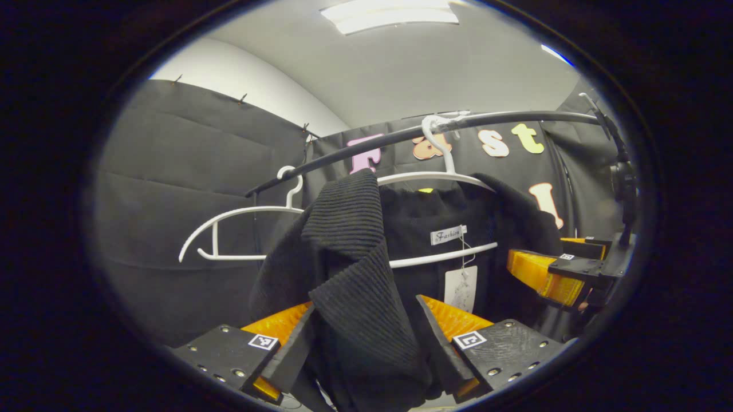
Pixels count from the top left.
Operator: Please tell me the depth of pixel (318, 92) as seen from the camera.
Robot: 187.4 centimeters
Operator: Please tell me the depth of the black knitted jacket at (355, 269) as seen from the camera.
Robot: 9.9 centimeters
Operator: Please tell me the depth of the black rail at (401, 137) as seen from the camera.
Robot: 24.0 centimeters
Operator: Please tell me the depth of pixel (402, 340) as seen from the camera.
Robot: 8.2 centimeters
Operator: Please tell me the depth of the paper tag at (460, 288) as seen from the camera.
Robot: 19.5 centimeters
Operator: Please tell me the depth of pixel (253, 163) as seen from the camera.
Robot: 89.4 centimeters
